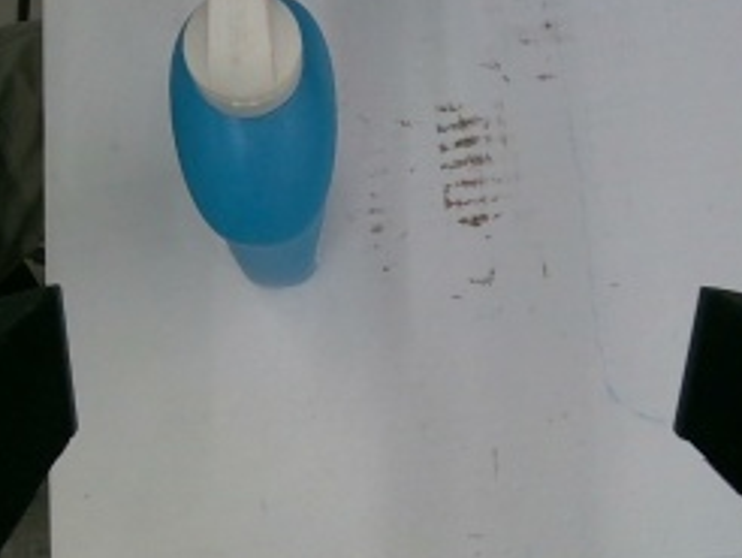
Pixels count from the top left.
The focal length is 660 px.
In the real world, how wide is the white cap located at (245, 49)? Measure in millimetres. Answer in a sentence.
To grasp the white cap located at (245, 49), the gripper must open about 31 millimetres.
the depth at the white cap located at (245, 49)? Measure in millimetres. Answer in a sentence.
The distance between the lens and the white cap located at (245, 49) is 172 millimetres.
